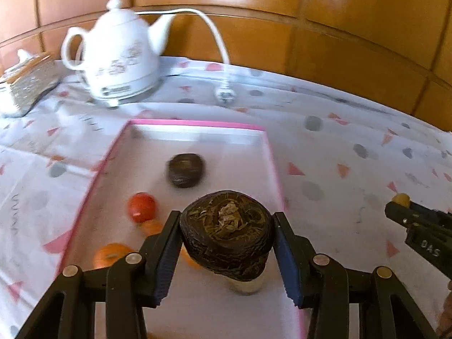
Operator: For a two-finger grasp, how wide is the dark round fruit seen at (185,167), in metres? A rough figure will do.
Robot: 0.04 m
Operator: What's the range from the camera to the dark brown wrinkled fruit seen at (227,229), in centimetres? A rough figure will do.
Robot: 10 cm
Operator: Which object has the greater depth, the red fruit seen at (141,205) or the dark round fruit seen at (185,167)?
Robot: the dark round fruit
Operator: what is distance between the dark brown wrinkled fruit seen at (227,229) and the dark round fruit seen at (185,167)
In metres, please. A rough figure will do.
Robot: 0.14 m
